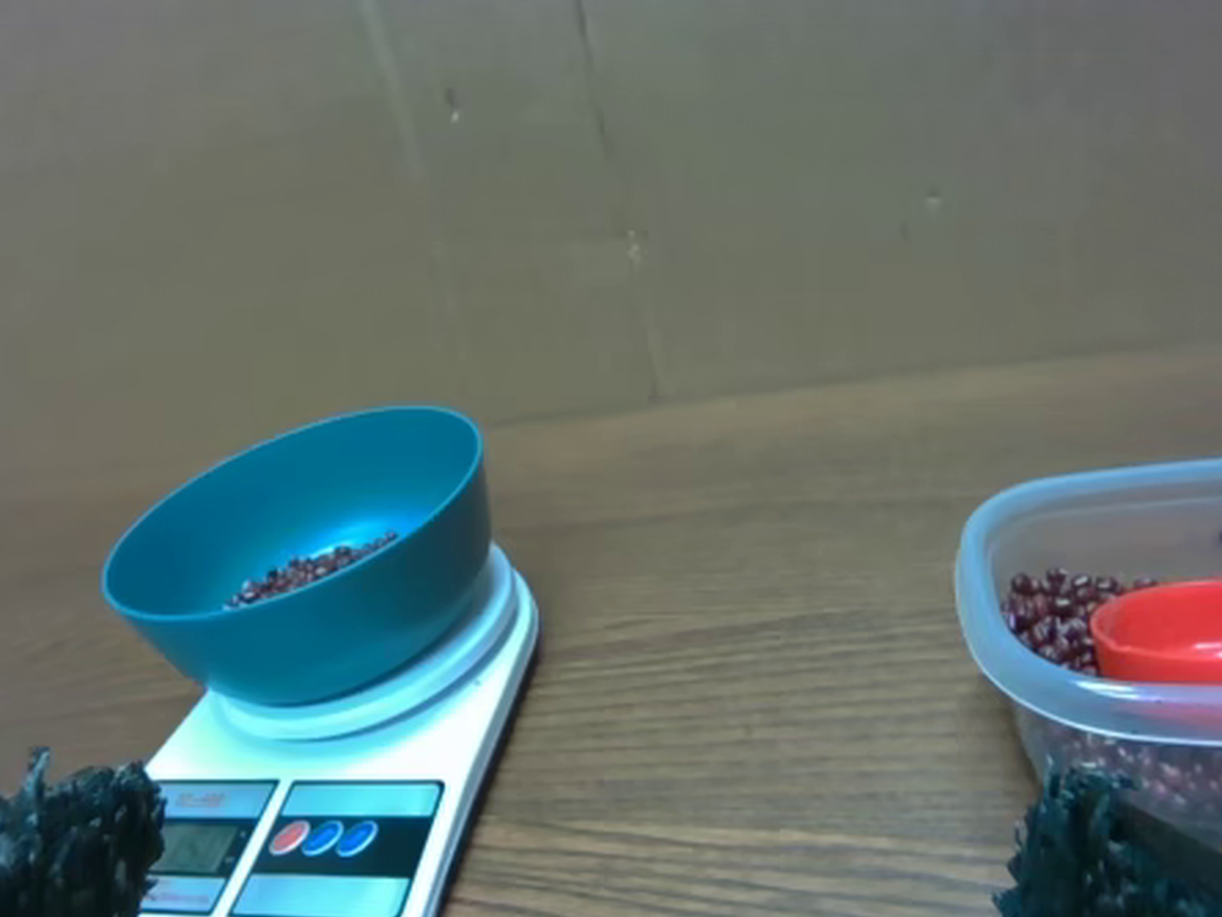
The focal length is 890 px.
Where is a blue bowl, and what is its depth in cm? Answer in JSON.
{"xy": [369, 476], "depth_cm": 46.4}
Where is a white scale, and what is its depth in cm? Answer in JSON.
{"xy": [319, 794], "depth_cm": 34.1}
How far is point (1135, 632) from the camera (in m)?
0.281
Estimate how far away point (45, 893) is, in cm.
7.5
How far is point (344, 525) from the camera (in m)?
0.467
